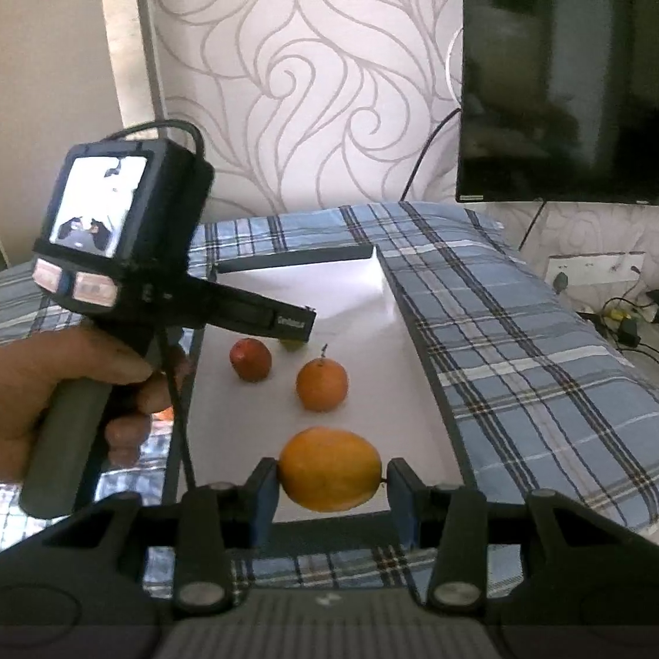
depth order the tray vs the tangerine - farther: tray
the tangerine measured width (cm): 4
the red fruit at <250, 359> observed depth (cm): 34
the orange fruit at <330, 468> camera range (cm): 13
